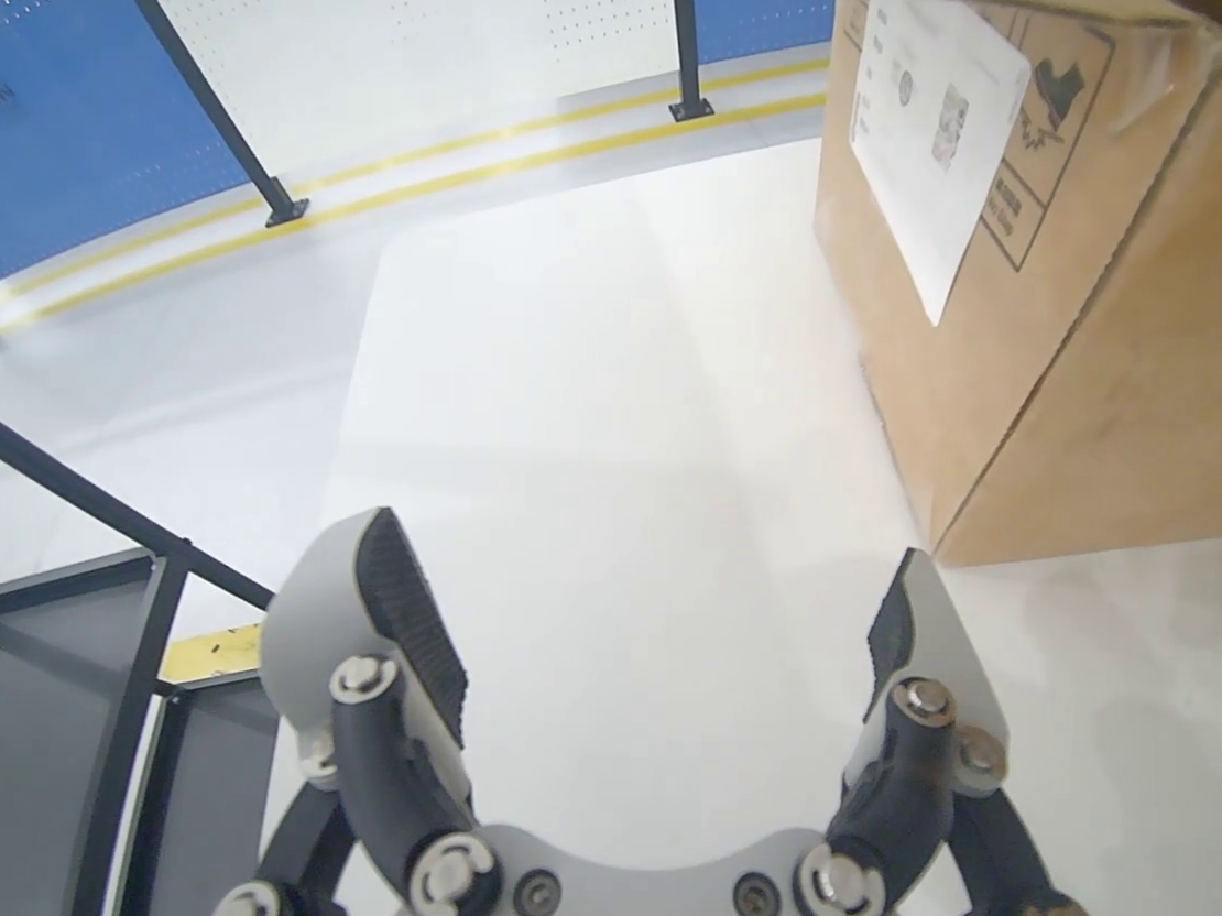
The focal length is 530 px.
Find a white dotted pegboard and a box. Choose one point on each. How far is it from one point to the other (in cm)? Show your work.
White dotted pegboard: pixel (329, 54), depth ~ 173.9 cm
Box: pixel (1122, 372), depth ~ 11.7 cm
Gap across the image ~ 203.3 cm
Depth gap = 173.9 - 11.7 = 162.2 cm
Straight-line distance = sqrt(gap across the image**2 + depth gap**2) = sqrt(203.3**2 + 162.2**2) = 260.1 cm
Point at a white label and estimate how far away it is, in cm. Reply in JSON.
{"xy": [941, 82], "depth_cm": 14.9}
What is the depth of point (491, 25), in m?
1.790
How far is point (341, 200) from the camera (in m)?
1.984
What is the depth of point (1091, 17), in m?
0.065
